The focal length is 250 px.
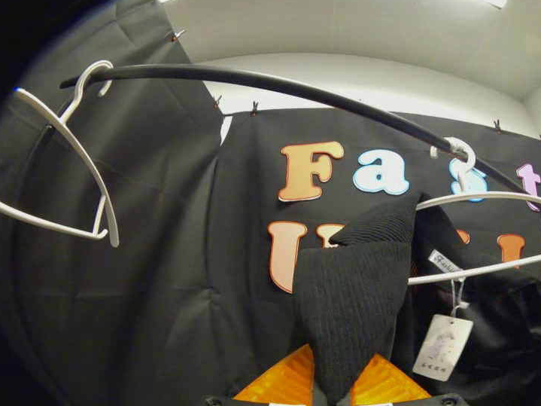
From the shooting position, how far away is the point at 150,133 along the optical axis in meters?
0.795

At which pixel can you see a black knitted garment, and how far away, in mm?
[356,293], 105 mm

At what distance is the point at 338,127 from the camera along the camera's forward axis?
111.1 cm

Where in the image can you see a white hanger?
(514, 206)

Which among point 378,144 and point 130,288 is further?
point 378,144

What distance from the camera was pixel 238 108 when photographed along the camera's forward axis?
1.413m

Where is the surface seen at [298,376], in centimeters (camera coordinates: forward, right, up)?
(7.5, 0.6, -8.0)

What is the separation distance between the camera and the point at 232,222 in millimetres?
1046

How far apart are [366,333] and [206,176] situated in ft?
3.624

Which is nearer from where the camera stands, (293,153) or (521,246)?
(521,246)

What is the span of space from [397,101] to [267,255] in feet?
6.504

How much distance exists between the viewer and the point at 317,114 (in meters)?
1.203

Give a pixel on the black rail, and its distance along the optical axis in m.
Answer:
[275, 85], 0.206 m

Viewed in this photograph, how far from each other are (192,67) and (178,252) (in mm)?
810

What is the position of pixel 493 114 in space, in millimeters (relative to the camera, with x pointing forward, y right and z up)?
(1560, 2212, 1213)

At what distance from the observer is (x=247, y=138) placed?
1249 millimetres

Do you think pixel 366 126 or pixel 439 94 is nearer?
pixel 366 126

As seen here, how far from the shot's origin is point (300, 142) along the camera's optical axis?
3.691 feet

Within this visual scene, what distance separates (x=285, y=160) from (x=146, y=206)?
0.641 metres

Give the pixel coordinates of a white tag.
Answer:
(442,346)

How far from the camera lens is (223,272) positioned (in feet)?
3.109
